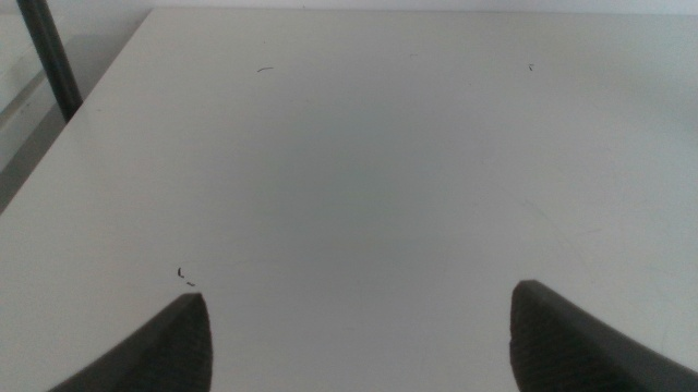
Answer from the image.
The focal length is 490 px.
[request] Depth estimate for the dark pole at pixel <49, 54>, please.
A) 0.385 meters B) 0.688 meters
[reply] A
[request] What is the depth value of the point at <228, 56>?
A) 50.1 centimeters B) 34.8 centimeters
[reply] A
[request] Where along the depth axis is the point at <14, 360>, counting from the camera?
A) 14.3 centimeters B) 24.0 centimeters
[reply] B
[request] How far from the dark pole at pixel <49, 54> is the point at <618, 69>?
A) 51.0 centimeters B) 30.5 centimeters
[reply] A
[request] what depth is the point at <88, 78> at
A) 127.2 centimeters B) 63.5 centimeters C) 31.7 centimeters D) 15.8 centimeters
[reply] B
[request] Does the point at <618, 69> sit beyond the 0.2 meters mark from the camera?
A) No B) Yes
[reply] B
